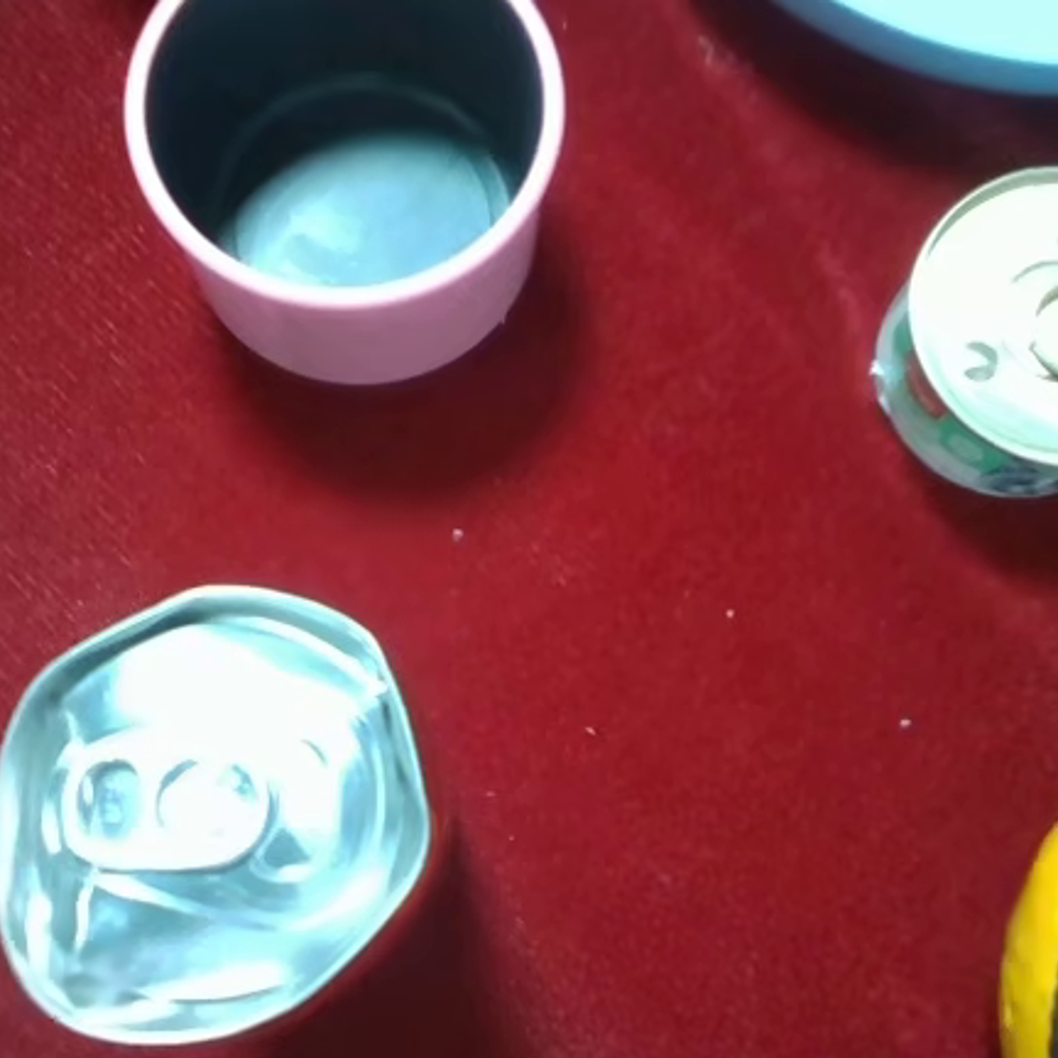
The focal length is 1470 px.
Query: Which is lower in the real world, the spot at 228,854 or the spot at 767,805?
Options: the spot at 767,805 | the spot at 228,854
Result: the spot at 767,805
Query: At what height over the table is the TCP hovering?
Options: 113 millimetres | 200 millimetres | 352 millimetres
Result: 200 millimetres
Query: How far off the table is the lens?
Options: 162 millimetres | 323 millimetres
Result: 323 millimetres
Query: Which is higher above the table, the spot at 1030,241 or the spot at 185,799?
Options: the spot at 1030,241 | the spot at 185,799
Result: the spot at 185,799
